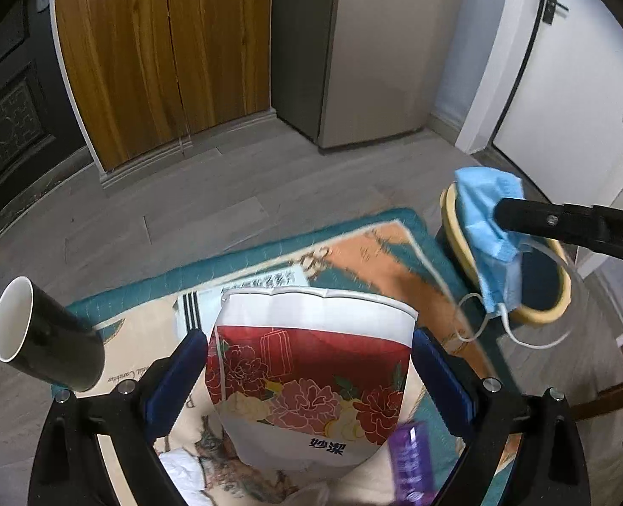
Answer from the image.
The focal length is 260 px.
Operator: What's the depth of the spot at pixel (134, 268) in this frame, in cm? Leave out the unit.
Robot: 51.8
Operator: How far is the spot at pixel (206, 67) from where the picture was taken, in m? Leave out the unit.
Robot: 0.559
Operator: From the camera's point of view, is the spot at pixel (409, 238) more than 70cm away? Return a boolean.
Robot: False
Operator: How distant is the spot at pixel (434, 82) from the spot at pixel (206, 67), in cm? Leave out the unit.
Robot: 81.2
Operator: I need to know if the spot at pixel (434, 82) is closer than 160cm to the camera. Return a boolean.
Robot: True
